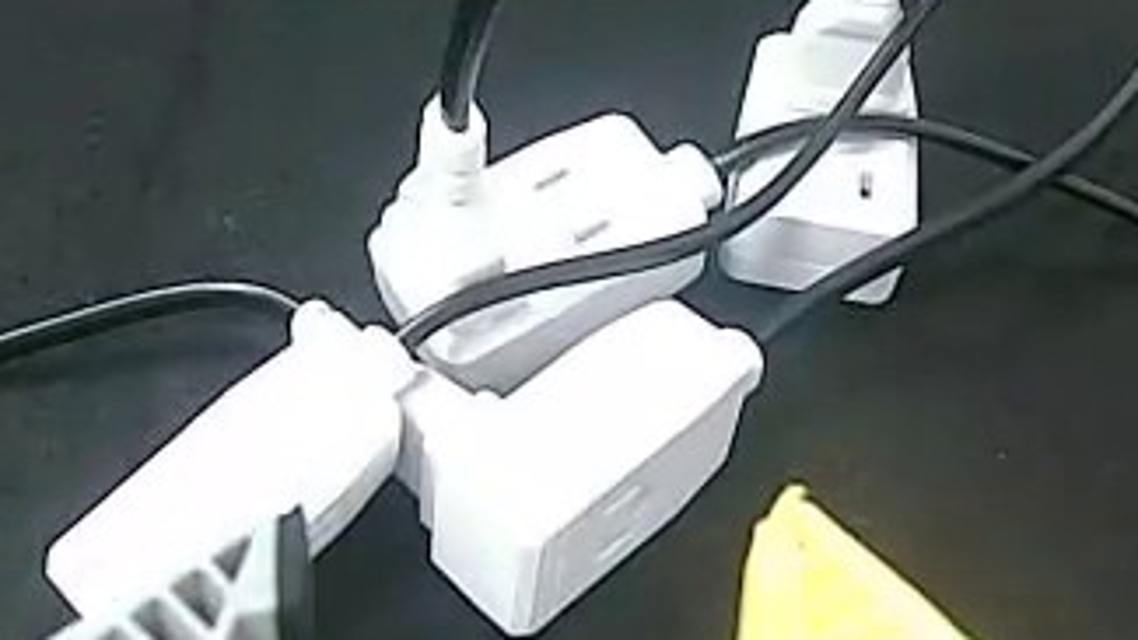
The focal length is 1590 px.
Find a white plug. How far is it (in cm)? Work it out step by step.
Position in the image: (540, 484)
Endpoints: (432, 544), (704, 318)
Span in the image = √((704 − 432)² + (544 − 318)²) = 354 px
Real span ≈ 5.1 cm
Distance from the camera = focal length × real span ÷ span in the image = 1590 × 5.1 ÷ 354 = 22.9 cm
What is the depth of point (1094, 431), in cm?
25.6
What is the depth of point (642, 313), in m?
0.233
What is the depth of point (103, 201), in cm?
27.3
